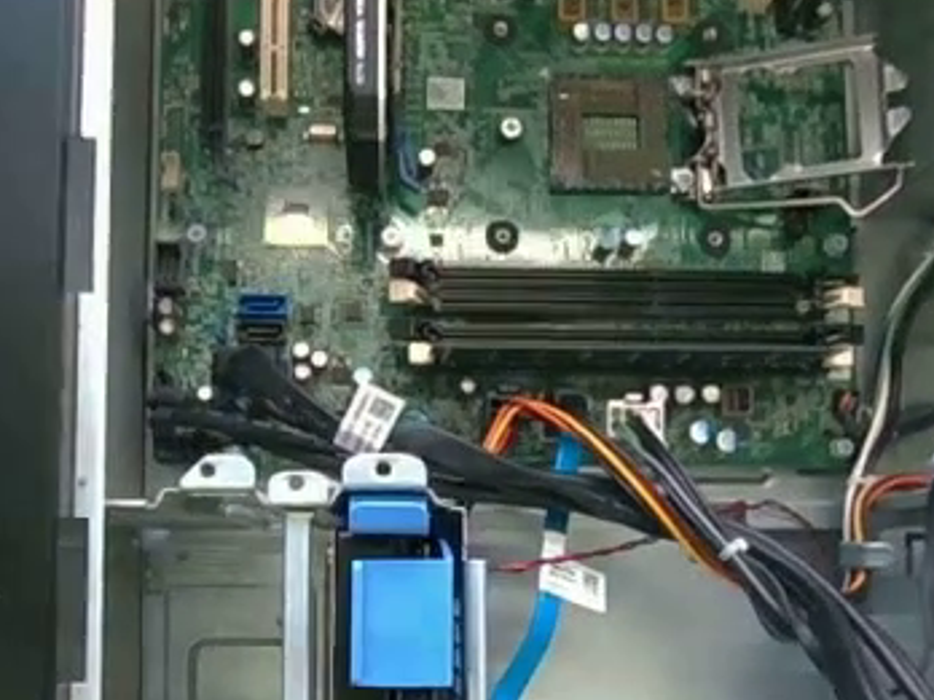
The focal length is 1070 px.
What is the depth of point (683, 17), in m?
0.372
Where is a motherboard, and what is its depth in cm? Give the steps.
Pixel: (519, 97)
Opposite edges: (160, 134), (876, 158)
Apparent size = sqrt((876 - 160)**2 + (158 - 134)**2) = 716 px
Physical size ~ 24.3 cm
Depth = focal length * physical size / apparent size = 1070 * 24.3 / 716 = 36.3 cm
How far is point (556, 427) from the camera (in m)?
0.327
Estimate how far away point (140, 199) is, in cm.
34.6
